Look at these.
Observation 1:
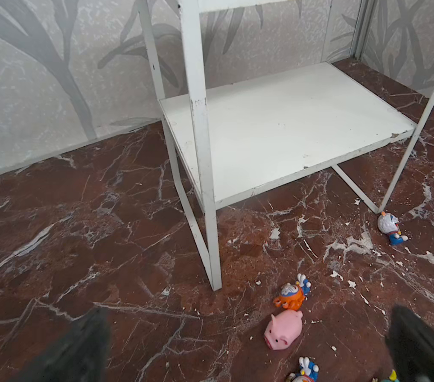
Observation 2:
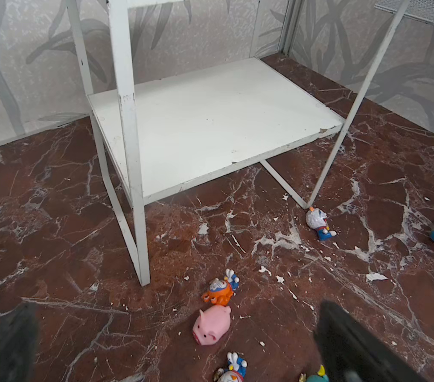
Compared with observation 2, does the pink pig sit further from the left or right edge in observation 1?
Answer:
left
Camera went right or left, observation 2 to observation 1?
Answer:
left
